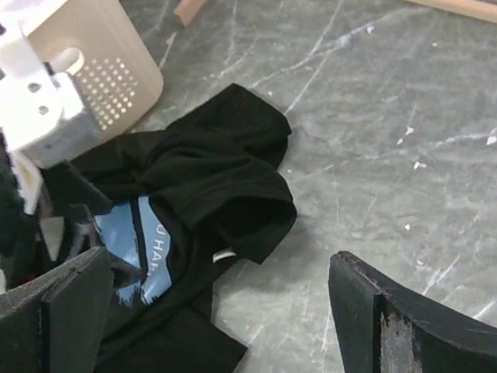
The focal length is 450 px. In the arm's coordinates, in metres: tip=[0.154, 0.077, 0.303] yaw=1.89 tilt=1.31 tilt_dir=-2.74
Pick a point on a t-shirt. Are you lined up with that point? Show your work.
T-shirt: at (199, 193)
Going straight down, the gripper lands at: (326, 346)
Error right in the image: about -0.096 m
Error up in the image: about 0.125 m
Image right, in the arm's axes = (cos(yaw), sin(yaw)) = (cos(1.89), sin(1.89)) = (-0.314, 0.949)
Image up, in the arm's axes = (-sin(yaw), cos(yaw)) = (-0.949, -0.314)
Move = error right * image right + error up * image up = -0.096 * (-0.314, 0.949) + 0.125 * (-0.949, -0.314) = (-0.088, -0.130) m
New position = tip + move = (0.154, 0.077) + (-0.088, -0.130) = (0.066, -0.053) m
Distance to move = sqrt((-0.088)^2 + (-0.130)^2) = 0.157 m
Lined up (within 0.02 m)? 0.157 >= 0.02, so no
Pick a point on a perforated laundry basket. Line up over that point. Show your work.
Perforated laundry basket: at (86, 35)
Going straight down, the gripper lands at: (326, 346)
Error right in the image: about -0.195 m
Error up in the image: about 0.277 m
Image right, in the arm's axes = (cos(yaw), sin(yaw)) = (cos(1.89), sin(1.89)) = (-0.314, 0.949)
Image up, in the arm's axes = (-sin(yaw), cos(yaw)) = (-0.949, -0.314)
Move = error right * image right + error up * image up = -0.195 * (-0.314, 0.949) + 0.277 * (-0.949, -0.314) = (-0.202, -0.272) m
New position = tip + move = (0.154, 0.077) + (-0.202, -0.272) = (-0.048, -0.195) m
Distance to move = sqrt((-0.202)^2 + (-0.272)^2) = 0.339 m
Lined up before moving (within 0.02 m)? 0.339 >= 0.02, so no
